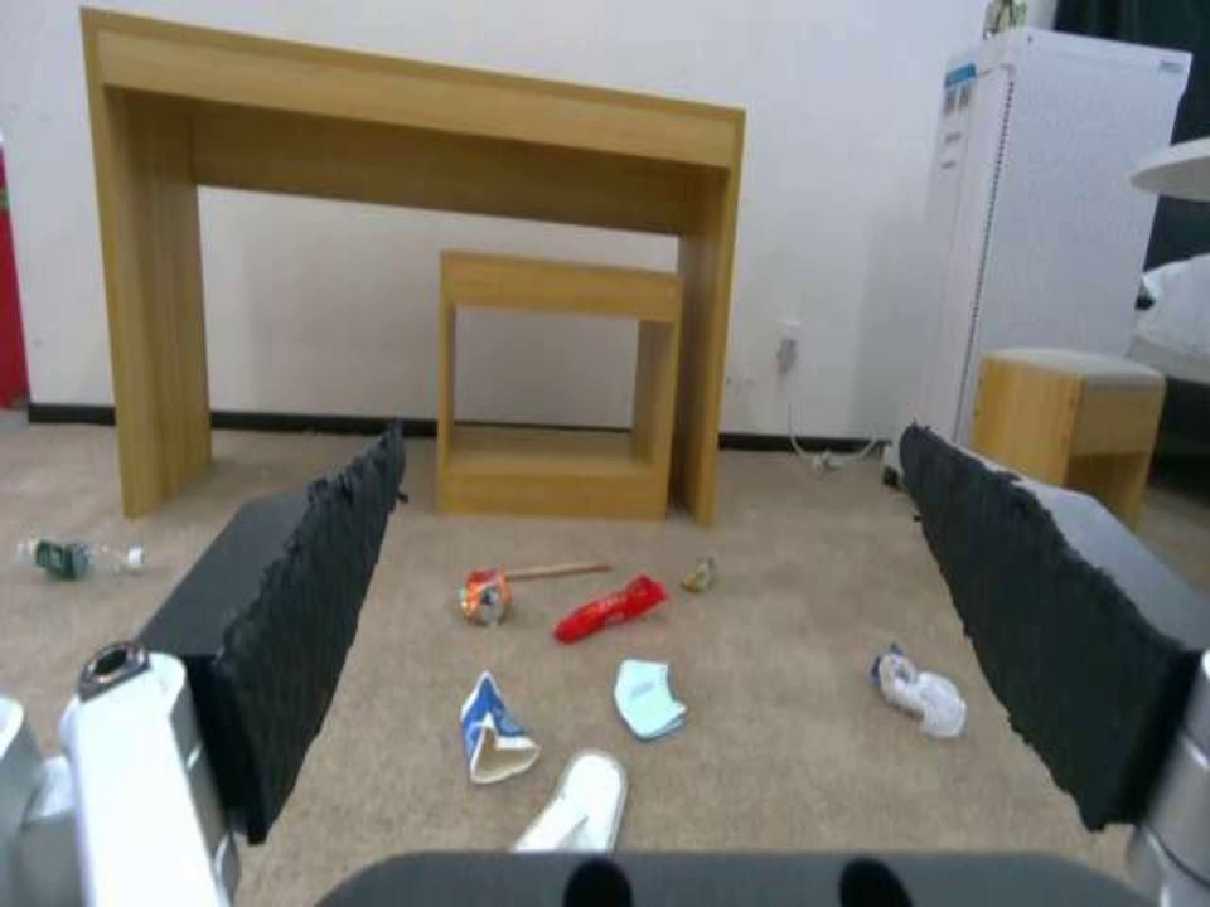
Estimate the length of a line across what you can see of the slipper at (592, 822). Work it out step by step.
True size ≈ 8.4 cm
Edge pixels: (553, 797), (615, 838)
Size in the image = √((615 − 553)² + (838 − 797)²) = 74 px
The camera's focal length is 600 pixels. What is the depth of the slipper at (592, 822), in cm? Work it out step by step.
Depth = focal length × true size ÷ size in the image = 600 × 8.4 ÷ 74 = 68.1 cm
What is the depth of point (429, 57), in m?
1.836
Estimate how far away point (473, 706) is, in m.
0.837
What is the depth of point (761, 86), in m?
2.025
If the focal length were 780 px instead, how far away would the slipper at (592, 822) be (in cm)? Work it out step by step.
Depth = focal length × true size ÷ size in the image = 780 × 8.4 ÷ 74 = 88.5 cm
